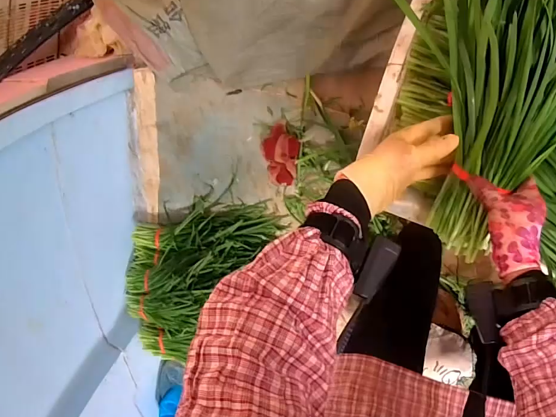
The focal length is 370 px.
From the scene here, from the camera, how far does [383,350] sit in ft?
1.828

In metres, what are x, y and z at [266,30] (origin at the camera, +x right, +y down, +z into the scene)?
(-0.047, -0.374, 0.730)

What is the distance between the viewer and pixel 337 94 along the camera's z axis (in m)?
0.823

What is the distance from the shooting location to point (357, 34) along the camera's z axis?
0.700 metres

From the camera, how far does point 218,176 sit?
101.9 centimetres

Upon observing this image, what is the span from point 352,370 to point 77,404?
99.3cm

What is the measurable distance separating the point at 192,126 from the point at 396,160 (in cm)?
72.8

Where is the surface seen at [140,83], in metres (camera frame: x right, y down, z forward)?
(-0.400, -0.343, 0.951)

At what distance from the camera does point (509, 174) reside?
1.192 feet

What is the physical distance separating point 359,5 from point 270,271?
0.622 meters

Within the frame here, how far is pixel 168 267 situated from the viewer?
110.4 centimetres

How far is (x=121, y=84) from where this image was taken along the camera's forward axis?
894 millimetres

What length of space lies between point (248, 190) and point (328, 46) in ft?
1.424

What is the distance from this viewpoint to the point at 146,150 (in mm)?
1063

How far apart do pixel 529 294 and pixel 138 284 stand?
44.49 inches

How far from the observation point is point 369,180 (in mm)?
380

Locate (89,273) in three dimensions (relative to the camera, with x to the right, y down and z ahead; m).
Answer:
(-0.580, 0.165, 1.003)
